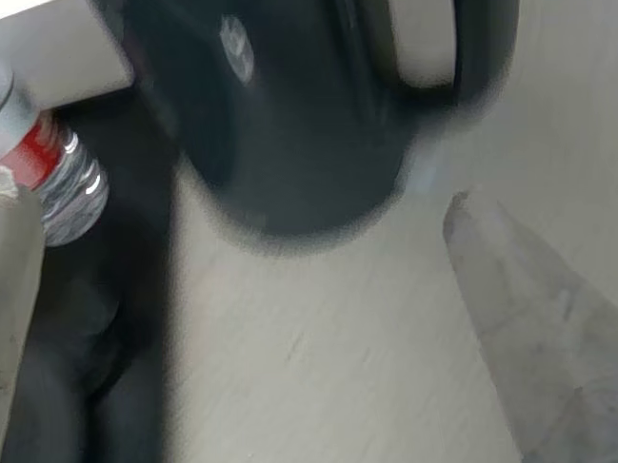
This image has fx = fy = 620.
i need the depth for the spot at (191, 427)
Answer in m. It's about 0.317 m away.
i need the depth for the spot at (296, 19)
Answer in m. It's about 0.247 m away.
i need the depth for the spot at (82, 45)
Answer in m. It's about 0.524 m away.
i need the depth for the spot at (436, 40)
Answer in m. It's about 0.427 m away.
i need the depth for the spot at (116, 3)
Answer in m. It's about 0.239 m away.
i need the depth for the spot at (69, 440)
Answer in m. It's about 0.308 m away.
